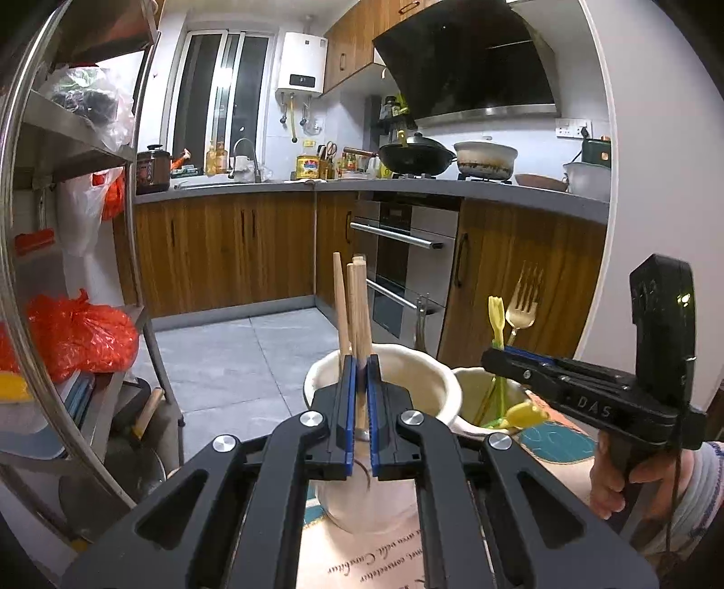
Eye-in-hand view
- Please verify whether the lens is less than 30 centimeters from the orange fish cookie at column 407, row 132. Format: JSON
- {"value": null}
- Say the depth of the pot at column 433, row 384. (in cm) Format: JSON
- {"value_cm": 15.4}
- Give the depth of the surface at column 160, row 262 relative to the camera. (in cm) Format: JSON
- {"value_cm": 121.6}
- The surface at column 340, row 500 closer than 5.7 centimeters to the lens? Format: JSON
- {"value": false}
